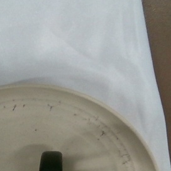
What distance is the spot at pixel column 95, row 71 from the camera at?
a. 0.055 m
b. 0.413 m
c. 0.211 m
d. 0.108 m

c.

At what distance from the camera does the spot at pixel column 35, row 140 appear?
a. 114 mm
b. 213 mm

b.

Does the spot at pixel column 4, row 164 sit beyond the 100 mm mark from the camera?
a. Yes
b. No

a.

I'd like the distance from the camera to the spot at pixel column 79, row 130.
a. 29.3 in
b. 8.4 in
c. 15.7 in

b.

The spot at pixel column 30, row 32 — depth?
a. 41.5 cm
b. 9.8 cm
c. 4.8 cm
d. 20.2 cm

d.

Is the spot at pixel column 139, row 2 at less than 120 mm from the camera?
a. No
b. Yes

a.

